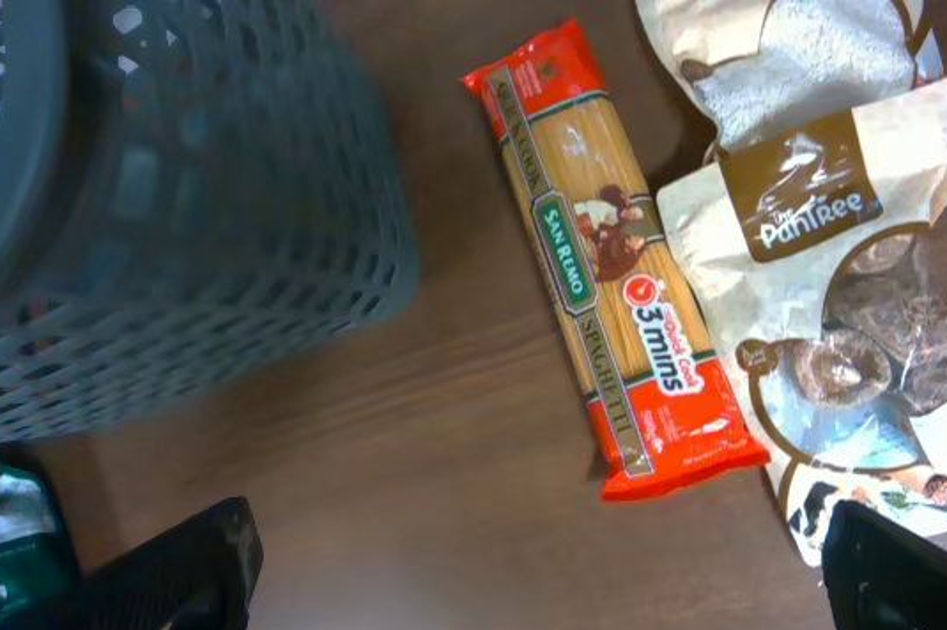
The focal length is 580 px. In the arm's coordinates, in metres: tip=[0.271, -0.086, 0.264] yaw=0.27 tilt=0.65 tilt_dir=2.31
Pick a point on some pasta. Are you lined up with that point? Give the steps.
Pasta: pixel (620, 301)
Where the gripper would land, going straight down: (686, 437)
Gap right in the image ≈ -0.036 m
Gap up in the image ≈ 0.079 m
Image right, in the arm's axes = (cos(yaw), sin(yaw)) = (cos(0.27), sin(0.27)) = (0.964, 0.267)
Image up, in the arm's axes = (-sin(yaw), cos(yaw)) = (-0.267, 0.964)
Move = gap right * image right + gap up * image up = -0.036 * (0.964, 0.267) + 0.079 * (-0.267, 0.964) = (-0.056, 0.067) m
New position = tip + move = (0.271, -0.086) + (-0.056, 0.067) = (0.215, -0.019) m
Length of the move = sqrt((-0.056)^2 + 0.067^2) = 0.087 m
Lined up (within 0.02 m)? 0.087 >= 0.02, so no
